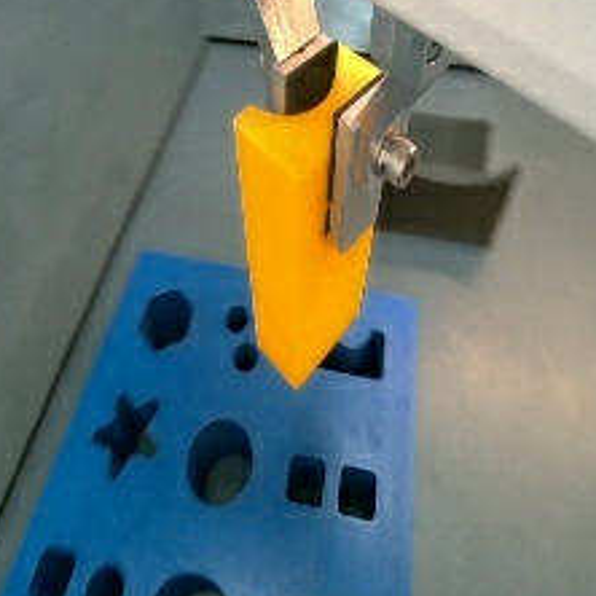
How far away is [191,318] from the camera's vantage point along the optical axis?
343mm

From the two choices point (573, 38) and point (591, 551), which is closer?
point (573, 38)

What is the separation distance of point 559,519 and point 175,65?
0.524 m

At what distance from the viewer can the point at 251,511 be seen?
0.852 feet

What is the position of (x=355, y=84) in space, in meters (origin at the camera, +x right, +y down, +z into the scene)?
(0.019, -0.053, 0.138)

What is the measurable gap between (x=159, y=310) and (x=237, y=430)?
105 millimetres

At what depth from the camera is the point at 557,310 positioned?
378mm

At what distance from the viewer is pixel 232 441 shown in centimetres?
31.1

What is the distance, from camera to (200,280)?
33.9 centimetres

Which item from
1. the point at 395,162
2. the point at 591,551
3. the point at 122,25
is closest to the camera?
the point at 395,162

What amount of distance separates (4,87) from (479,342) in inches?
16.03

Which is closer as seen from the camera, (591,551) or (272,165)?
(272,165)

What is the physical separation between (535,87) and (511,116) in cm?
51.0

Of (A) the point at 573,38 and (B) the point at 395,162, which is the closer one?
(A) the point at 573,38

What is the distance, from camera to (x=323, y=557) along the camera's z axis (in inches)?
9.75

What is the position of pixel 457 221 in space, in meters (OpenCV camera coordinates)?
(0.153, -0.055, 0.400)

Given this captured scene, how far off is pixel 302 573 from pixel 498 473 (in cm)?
16.5

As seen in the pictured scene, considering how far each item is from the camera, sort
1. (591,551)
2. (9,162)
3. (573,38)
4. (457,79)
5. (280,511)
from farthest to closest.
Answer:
1. (457,79)
2. (9,162)
3. (591,551)
4. (280,511)
5. (573,38)

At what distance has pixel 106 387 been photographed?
0.298 m

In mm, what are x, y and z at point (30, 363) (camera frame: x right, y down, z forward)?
(-215, 40, 336)

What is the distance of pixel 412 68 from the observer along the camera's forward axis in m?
0.101

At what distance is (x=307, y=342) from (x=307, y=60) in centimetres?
8.6

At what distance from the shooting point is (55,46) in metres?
0.345
